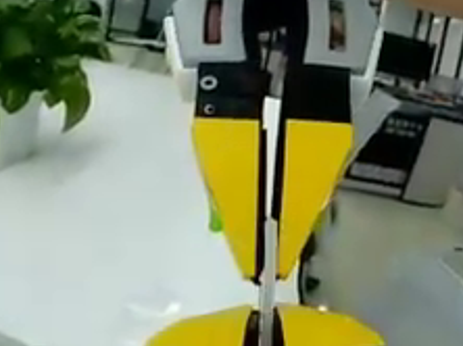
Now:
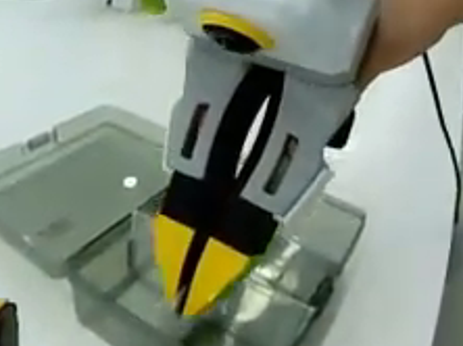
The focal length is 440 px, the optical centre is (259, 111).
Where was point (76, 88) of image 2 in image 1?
out of view
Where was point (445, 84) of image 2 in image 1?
hidden
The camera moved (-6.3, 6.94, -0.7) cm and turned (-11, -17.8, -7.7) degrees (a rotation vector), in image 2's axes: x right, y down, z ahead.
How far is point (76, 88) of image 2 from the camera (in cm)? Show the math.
Same point in image 1: out of view, so can't triangulate
Depth ~ 44.5 cm
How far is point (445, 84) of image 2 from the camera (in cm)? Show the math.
Same point in image 1: hidden, so can't triangulate
Depth ~ 78.3 cm
